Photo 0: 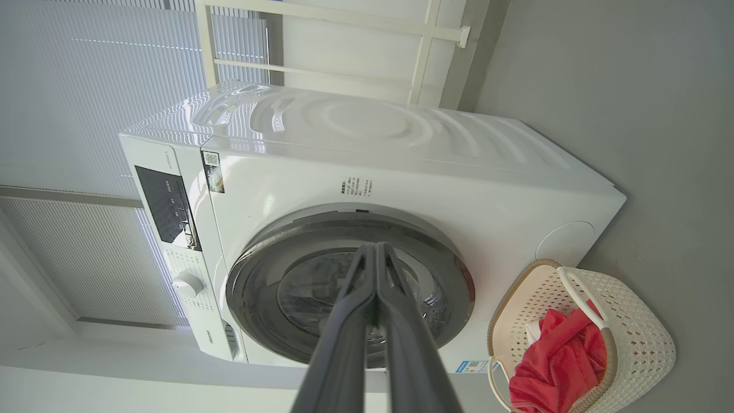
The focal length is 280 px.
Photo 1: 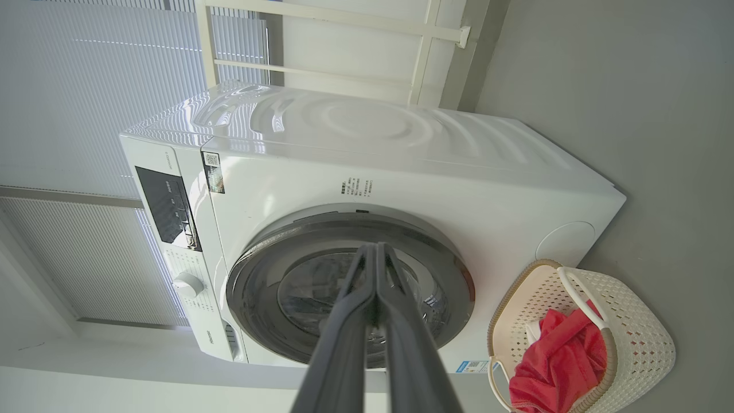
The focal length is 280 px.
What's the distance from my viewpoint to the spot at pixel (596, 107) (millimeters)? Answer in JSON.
{"answer_mm": 526}

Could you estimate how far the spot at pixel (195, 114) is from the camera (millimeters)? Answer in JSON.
{"answer_mm": 489}

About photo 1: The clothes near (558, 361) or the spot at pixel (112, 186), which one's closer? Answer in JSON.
{"answer": "clothes near (558, 361)"}

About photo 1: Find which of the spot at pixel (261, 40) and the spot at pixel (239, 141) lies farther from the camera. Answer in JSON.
{"answer": "spot at pixel (261, 40)"}

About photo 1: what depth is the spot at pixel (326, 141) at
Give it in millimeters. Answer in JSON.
{"answer_mm": 461}

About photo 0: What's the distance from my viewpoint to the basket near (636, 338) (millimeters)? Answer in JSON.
{"answer_mm": 323}

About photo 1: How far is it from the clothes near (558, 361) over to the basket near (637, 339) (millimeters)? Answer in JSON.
{"answer_mm": 103}

